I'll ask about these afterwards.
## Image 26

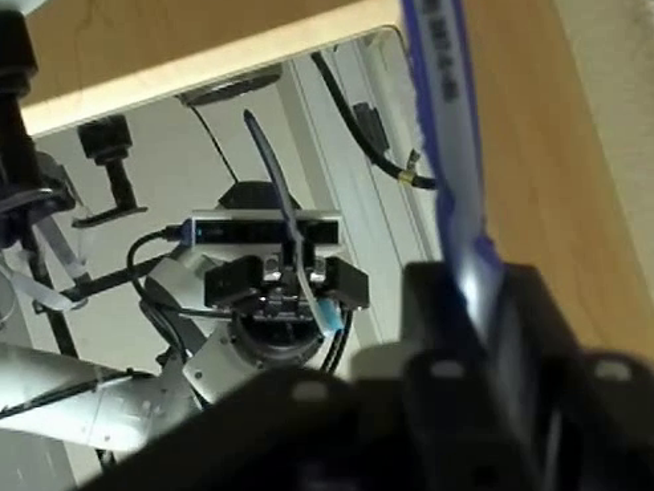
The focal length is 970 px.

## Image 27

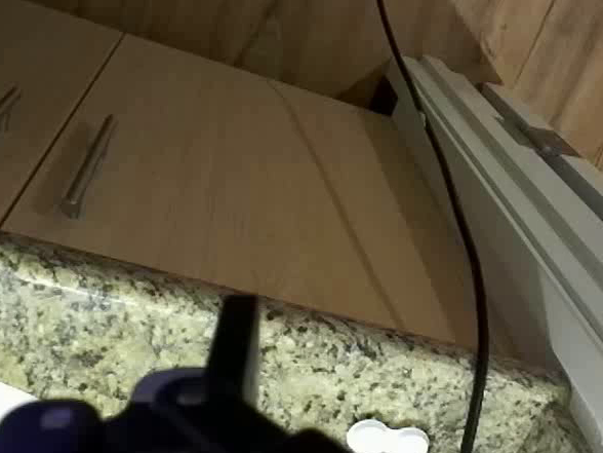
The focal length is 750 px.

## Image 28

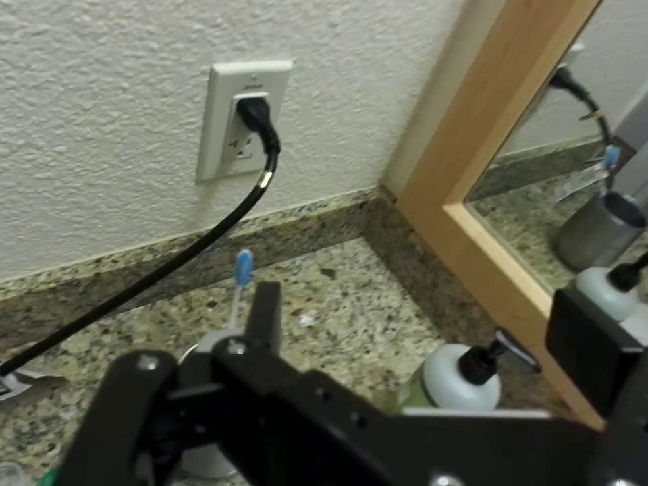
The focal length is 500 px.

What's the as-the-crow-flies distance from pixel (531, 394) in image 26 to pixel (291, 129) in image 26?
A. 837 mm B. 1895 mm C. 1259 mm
B
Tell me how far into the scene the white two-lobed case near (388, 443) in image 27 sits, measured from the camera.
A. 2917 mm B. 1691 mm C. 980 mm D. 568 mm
D
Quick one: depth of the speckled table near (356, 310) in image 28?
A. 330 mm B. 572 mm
B
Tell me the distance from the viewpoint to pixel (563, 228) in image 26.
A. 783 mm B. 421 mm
B
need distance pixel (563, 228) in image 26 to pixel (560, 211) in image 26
8 mm
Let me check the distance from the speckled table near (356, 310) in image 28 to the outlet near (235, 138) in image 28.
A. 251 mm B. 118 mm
A
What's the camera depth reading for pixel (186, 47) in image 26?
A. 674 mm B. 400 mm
B
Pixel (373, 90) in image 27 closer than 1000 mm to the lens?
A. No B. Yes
A
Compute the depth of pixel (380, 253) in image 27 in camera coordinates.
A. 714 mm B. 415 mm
A
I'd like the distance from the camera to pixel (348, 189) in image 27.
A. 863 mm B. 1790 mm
A
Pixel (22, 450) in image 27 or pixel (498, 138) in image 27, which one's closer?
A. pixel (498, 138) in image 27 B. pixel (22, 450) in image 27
B
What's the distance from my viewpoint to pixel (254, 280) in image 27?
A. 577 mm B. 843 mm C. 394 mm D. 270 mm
A
